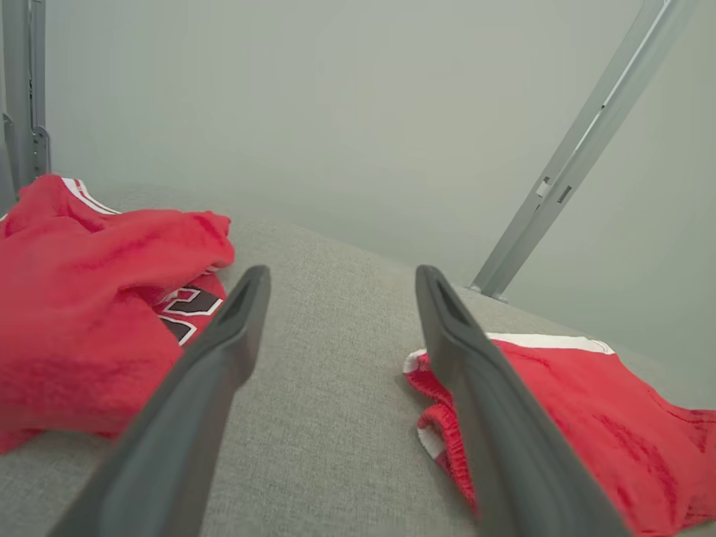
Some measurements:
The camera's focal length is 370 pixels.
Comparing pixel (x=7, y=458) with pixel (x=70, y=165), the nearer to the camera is pixel (x=7, y=458).
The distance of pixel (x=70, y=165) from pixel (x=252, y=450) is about 84.2 centimetres.
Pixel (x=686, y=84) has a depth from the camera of 61.8 centimetres.
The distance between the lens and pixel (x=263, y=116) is 67.2 centimetres.
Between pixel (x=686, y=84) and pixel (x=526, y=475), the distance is 84.3 centimetres.
